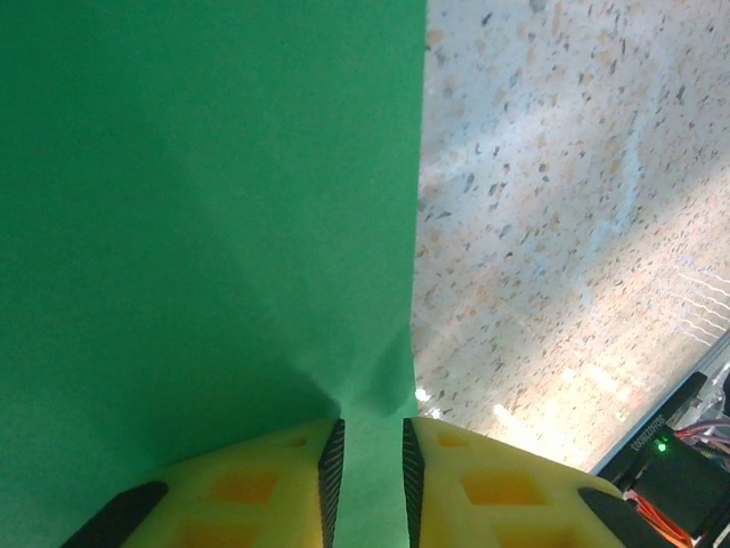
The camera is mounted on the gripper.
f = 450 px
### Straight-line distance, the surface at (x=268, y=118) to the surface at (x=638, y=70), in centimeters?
Around 9.0 cm, point to point.

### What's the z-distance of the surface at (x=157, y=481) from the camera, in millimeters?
Approximately 63 mm.

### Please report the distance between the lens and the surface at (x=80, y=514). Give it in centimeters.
Looks like 6.2 cm.

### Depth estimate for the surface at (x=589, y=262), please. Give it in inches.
The depth is 5.3 in.

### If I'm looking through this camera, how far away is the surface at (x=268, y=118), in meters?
0.051 m from the camera.

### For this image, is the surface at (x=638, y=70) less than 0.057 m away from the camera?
No.

